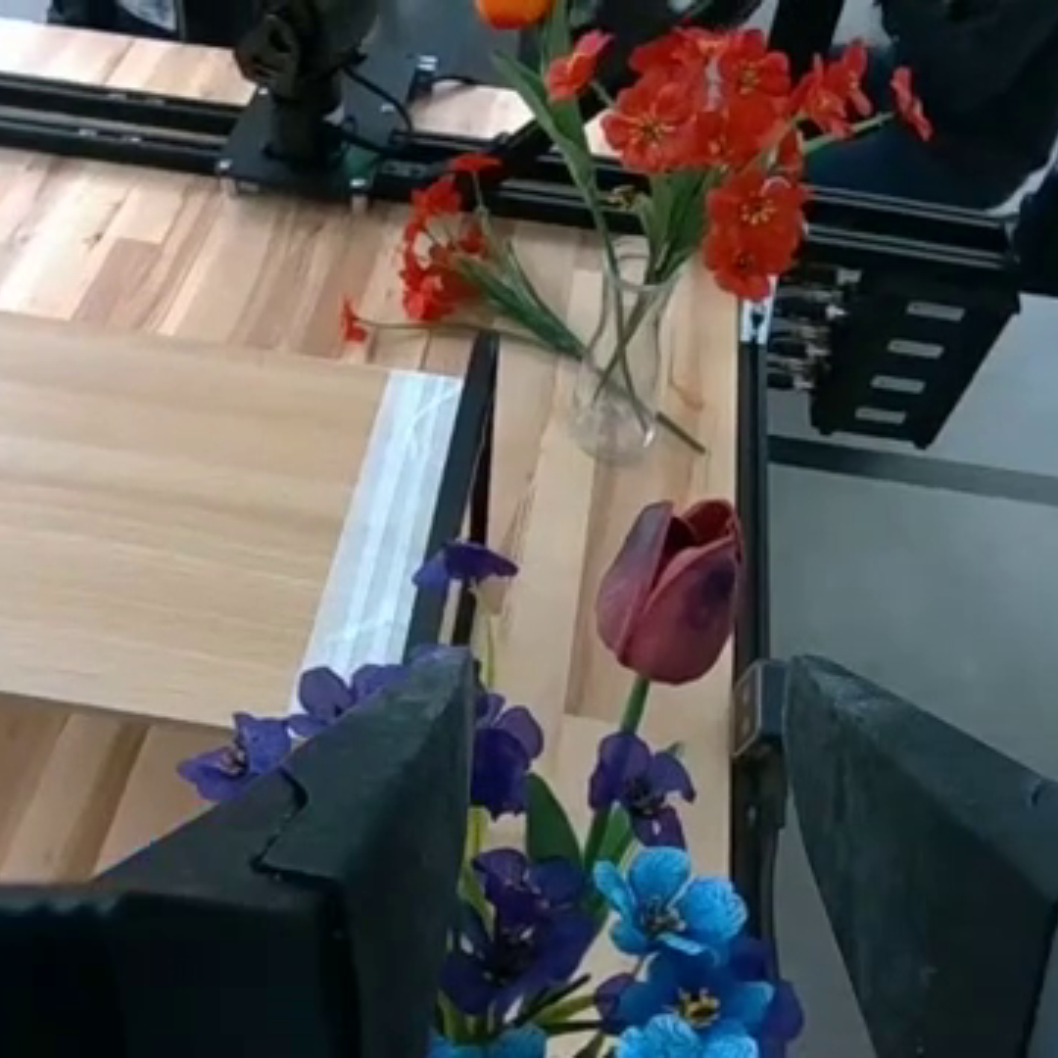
For the dark red bloom at [671, 583], the width is 33 mm.
